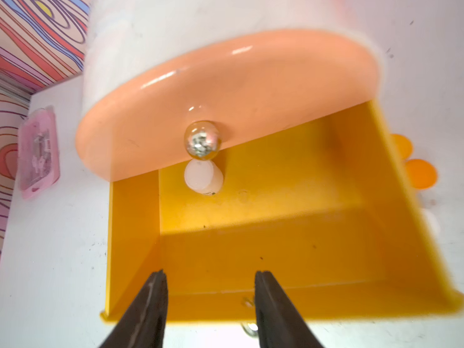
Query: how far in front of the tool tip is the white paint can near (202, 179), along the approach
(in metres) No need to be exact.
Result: 0.12
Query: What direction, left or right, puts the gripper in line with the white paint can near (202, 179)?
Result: left
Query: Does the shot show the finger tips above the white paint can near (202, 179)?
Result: no
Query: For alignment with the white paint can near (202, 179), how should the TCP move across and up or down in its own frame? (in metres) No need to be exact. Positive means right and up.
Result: (-0.01, -0.02)
